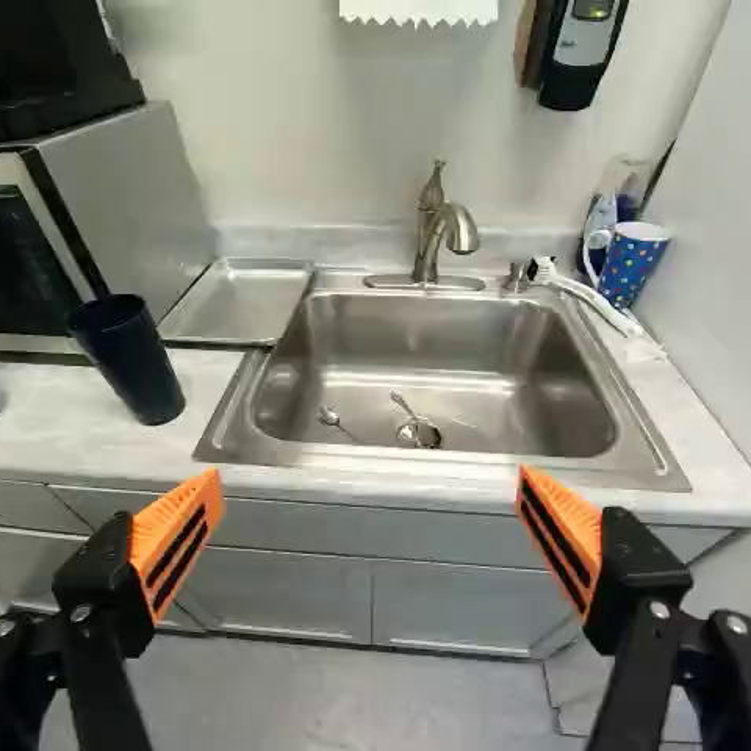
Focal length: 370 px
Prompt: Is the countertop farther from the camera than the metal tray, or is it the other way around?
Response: The more distant is the metal tray.

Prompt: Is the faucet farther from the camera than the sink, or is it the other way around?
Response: The more distant is the sink.

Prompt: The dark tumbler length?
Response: Around 6.7 inches long.

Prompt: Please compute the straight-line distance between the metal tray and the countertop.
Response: roughly 14.2 inches

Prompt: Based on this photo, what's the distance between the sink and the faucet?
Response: Close to 10.2 inches.

